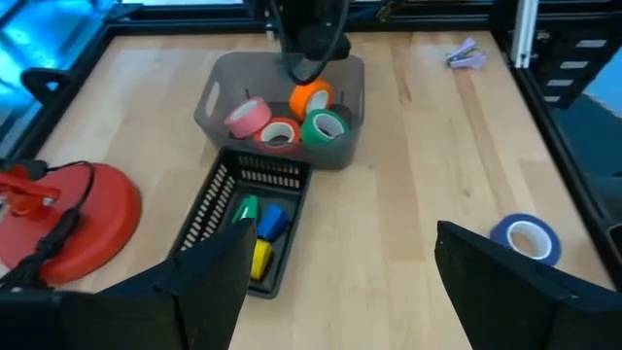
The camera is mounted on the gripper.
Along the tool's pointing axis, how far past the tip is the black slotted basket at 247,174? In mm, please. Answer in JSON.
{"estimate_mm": 272}

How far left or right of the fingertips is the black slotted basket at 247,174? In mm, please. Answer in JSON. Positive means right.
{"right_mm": -94}

